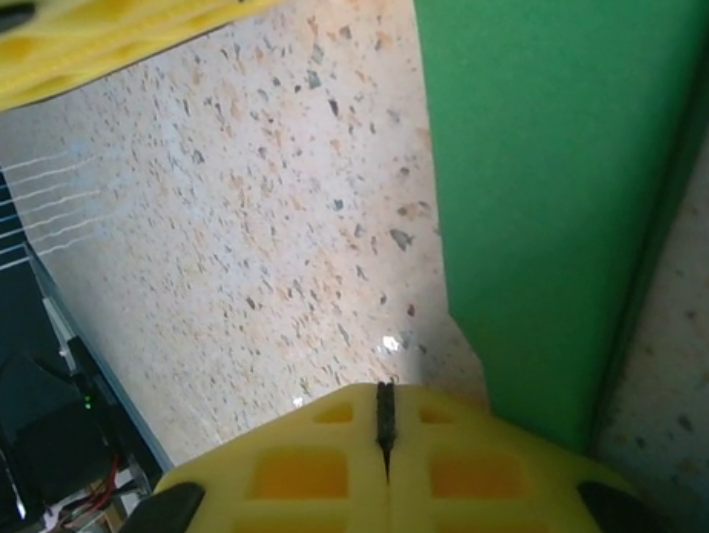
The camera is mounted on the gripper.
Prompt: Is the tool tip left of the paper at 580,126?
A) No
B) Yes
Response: B) Yes

